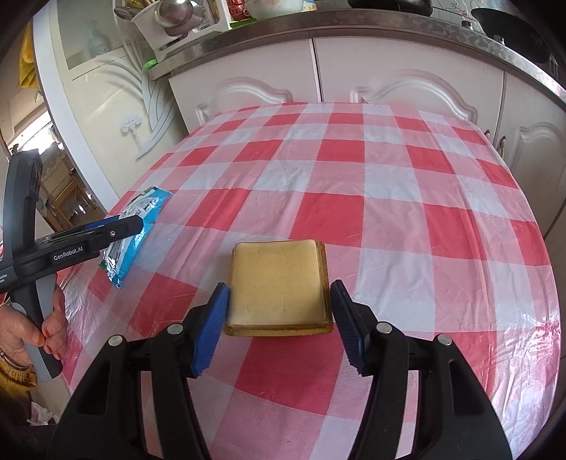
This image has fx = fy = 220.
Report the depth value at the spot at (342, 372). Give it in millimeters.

97 mm.

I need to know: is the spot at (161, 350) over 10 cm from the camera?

No.

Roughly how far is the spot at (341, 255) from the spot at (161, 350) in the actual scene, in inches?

4.9 in.

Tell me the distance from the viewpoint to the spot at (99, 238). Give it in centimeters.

13.1 cm.

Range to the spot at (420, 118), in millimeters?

277 mm.

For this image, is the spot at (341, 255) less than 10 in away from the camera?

Yes.

